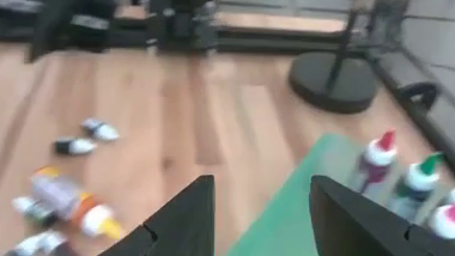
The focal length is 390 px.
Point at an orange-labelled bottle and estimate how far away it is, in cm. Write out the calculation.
Location: (79, 209)
Edge pixels: (65, 220), (86, 193)
Span in the image = √((86 - 65)² + (220 - 193)²) = 34 px
True span ≈ 3.3 cm
Depth = focal length × true span / span in the image = 390 × 3.3 / 34 = 37.9 cm
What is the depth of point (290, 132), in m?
0.572
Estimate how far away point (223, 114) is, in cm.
58.4
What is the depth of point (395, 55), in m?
2.761
